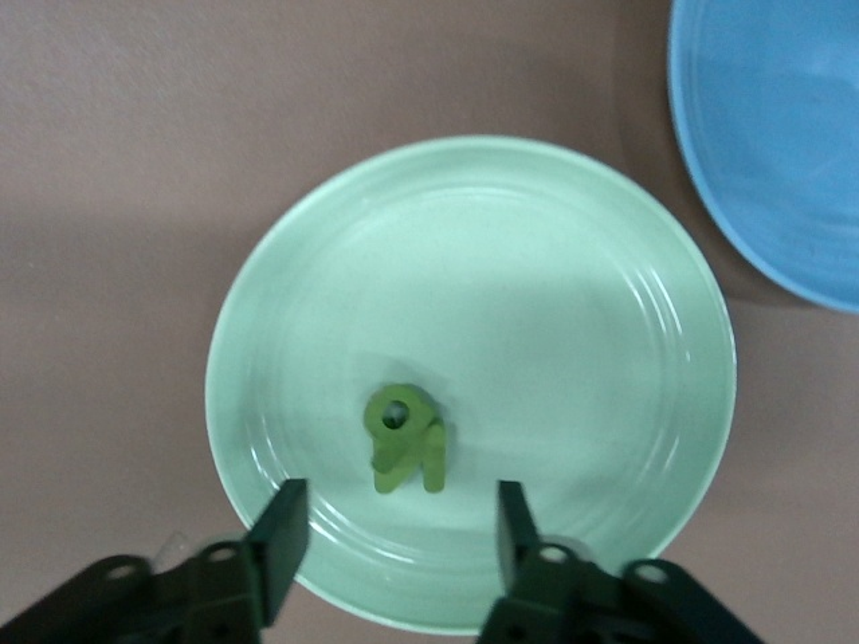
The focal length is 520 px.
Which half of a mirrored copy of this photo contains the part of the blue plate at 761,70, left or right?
left
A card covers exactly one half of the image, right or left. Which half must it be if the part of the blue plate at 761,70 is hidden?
right
